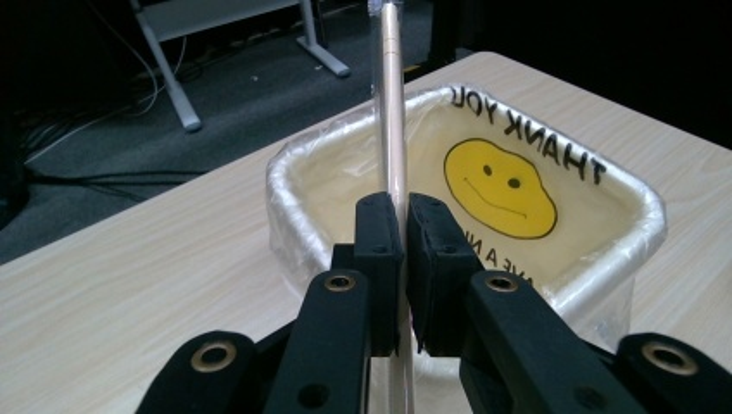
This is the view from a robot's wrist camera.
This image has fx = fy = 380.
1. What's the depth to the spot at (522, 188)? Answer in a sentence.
That's 251 millimeters.
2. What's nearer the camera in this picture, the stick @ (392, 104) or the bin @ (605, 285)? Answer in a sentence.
The stick is in front.
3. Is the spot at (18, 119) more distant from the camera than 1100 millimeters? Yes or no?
Yes
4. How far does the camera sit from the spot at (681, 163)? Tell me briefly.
Roughly 413 millimeters.
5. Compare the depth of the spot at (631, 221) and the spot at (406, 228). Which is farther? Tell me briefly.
Farther: the spot at (631, 221)
